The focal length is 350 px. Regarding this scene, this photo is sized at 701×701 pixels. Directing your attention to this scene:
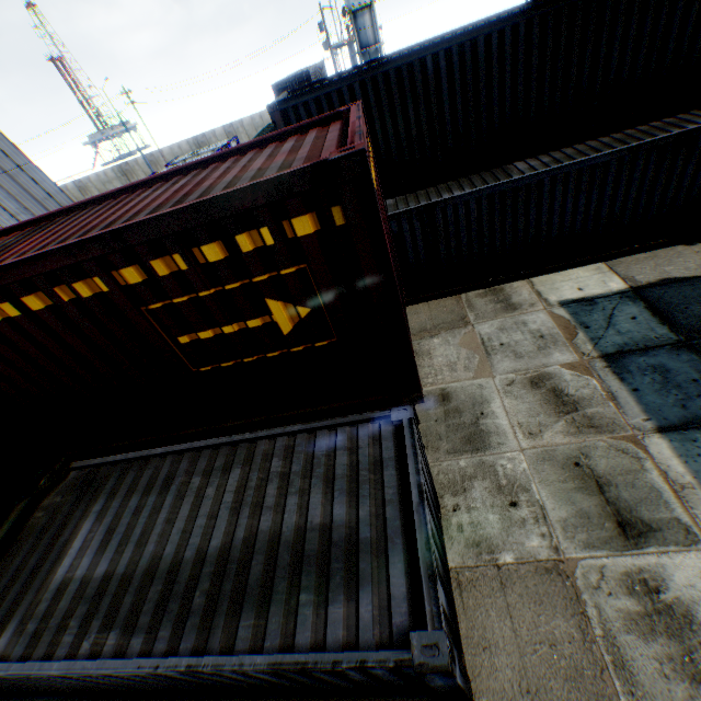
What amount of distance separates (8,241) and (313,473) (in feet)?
18.6

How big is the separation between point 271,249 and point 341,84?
7.85 meters

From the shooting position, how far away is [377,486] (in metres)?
3.99

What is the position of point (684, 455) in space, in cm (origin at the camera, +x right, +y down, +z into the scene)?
(563, 177, 592)

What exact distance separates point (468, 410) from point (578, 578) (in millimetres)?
3396

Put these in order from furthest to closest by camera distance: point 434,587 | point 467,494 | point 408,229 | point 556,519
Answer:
1. point 408,229
2. point 467,494
3. point 556,519
4. point 434,587

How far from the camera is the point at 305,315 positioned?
3686 millimetres

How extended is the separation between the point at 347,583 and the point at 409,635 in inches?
27.2

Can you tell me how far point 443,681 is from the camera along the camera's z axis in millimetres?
3117

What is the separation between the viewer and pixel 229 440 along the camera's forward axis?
16.4ft

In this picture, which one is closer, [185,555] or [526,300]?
[185,555]

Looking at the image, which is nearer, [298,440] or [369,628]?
[369,628]

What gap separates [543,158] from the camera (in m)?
9.35

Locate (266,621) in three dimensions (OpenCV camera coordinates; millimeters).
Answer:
(-795, 2571, 3324)

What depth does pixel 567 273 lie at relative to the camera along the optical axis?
10141 millimetres

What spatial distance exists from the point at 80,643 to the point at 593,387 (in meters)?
8.98

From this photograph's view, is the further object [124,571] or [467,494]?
[467,494]

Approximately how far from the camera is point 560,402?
7.27 m

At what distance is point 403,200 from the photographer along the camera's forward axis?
10.0 metres

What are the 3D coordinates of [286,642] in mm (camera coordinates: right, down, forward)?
(-578, 2635, 3164)

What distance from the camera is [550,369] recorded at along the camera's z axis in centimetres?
792

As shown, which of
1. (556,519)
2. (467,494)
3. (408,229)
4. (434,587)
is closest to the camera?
(434,587)

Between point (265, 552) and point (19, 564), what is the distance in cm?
358
